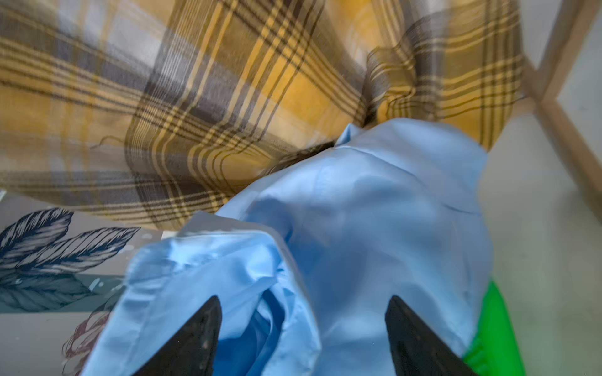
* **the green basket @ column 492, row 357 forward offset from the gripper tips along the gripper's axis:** 0.7 in
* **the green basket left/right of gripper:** right
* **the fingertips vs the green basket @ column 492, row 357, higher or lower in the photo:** higher
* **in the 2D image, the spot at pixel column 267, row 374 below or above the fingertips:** below
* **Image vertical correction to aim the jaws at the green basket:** down
